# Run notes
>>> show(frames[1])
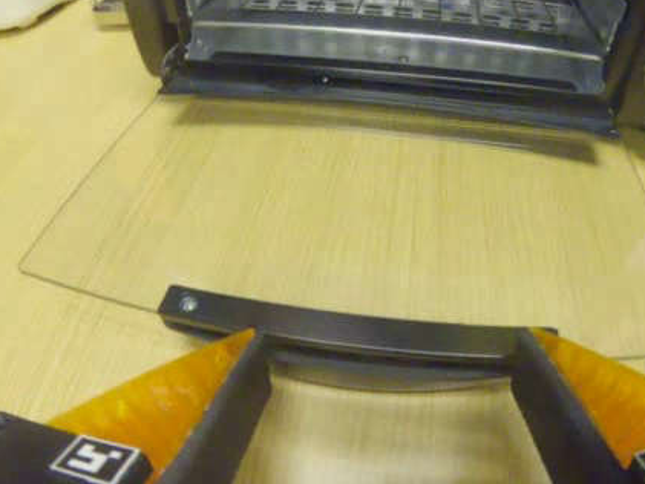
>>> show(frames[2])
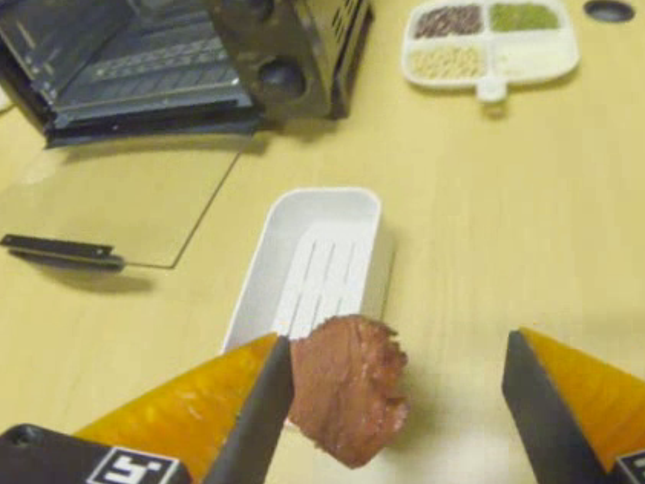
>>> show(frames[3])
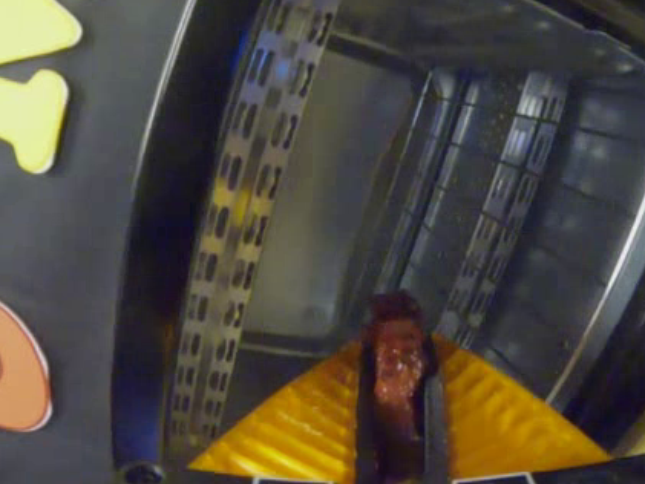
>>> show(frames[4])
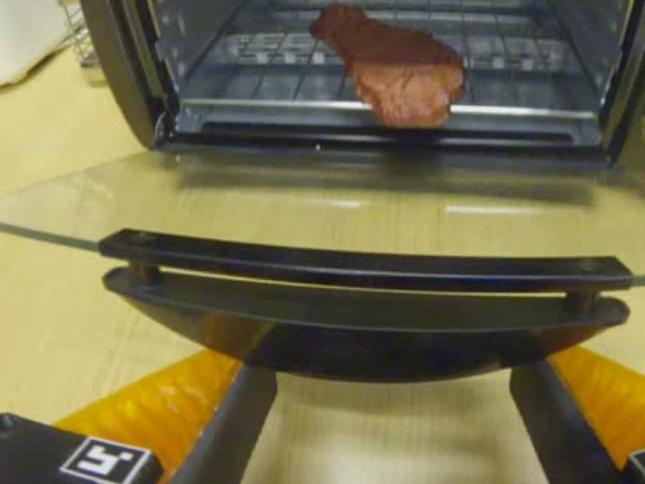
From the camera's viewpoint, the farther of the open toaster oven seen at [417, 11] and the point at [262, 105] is the open toaster oven seen at [417, 11].
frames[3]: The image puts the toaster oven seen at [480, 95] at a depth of 10 in.
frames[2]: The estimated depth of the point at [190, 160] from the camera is 17 in.
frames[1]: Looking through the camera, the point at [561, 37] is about 10 in away.
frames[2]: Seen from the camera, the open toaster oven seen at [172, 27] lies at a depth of 21 in.
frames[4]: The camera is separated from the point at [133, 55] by 10 in.
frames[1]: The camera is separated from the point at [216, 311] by 7 in.
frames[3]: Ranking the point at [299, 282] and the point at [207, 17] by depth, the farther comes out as the point at [299, 282].
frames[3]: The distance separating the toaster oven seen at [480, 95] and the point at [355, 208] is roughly 5 in.
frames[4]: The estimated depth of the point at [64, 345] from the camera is 9 in.
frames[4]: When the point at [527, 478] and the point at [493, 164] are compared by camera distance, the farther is the point at [493, 164].
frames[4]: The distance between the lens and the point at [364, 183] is 12 in.
